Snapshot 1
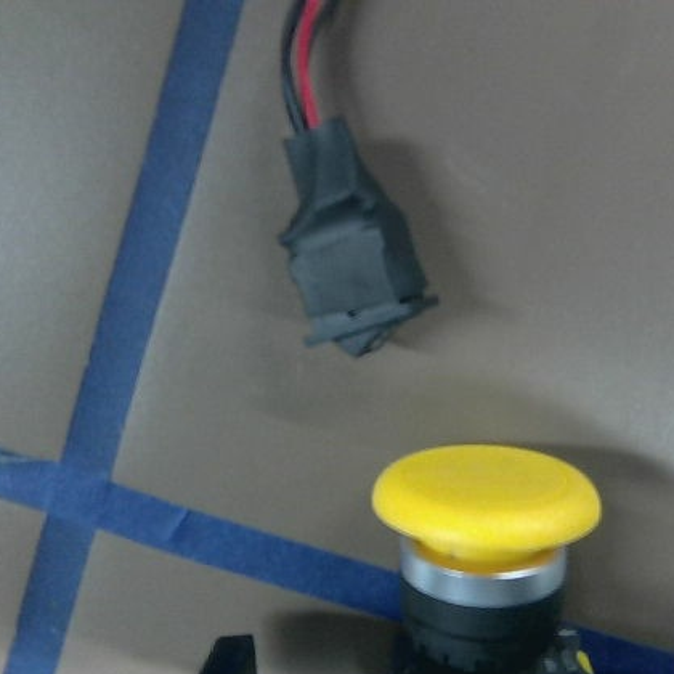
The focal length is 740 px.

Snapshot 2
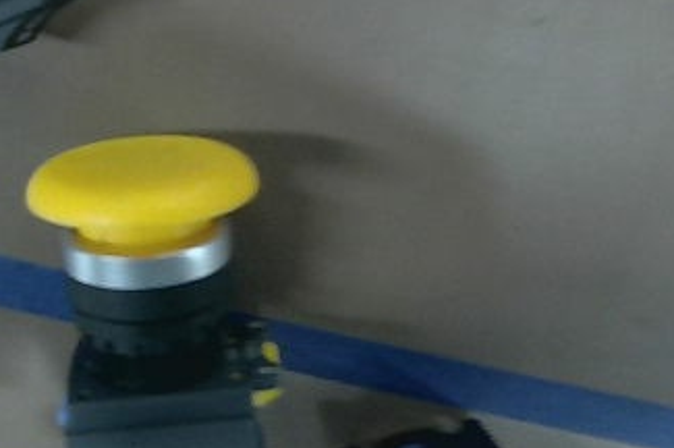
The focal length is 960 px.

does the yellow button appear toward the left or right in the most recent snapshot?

left

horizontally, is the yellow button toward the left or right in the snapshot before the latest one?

right

